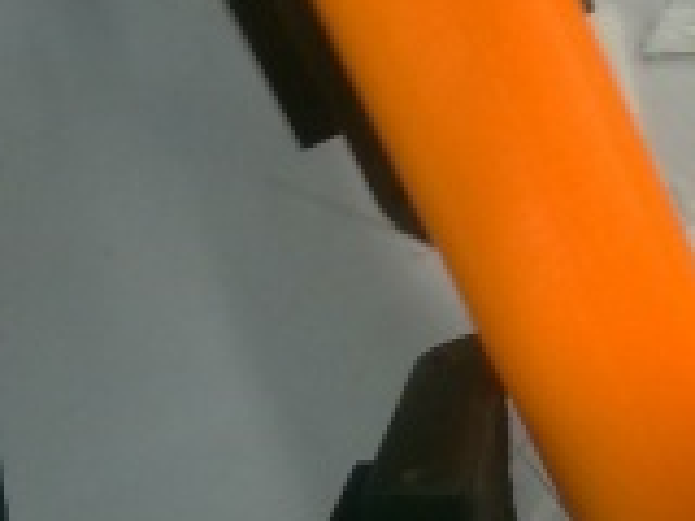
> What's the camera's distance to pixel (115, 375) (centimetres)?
21.3 cm
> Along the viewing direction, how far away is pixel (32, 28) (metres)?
0.254 m
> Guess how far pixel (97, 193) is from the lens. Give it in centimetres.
23.2 cm
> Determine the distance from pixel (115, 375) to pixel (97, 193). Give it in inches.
1.7 in
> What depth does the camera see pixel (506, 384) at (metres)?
0.086 m
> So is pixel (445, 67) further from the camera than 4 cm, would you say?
yes
